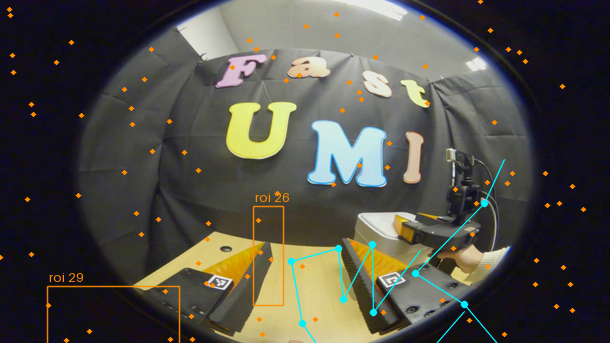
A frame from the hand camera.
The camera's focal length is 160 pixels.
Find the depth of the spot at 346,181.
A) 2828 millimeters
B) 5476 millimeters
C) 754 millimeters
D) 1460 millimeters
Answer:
C)
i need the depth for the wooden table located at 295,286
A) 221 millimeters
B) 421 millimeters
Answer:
B)
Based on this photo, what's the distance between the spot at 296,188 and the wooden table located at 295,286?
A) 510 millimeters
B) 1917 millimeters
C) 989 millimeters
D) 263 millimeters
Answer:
A)
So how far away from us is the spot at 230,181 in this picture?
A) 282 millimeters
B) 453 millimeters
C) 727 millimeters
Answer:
C)
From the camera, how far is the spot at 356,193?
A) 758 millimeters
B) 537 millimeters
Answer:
A)
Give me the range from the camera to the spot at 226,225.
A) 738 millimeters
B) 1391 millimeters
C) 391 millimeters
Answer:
A)
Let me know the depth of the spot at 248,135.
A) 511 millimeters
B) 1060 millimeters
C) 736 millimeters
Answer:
C)
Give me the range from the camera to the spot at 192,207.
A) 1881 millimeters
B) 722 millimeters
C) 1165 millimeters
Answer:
B)
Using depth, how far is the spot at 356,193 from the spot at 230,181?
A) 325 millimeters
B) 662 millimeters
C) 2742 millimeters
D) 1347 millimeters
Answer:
B)
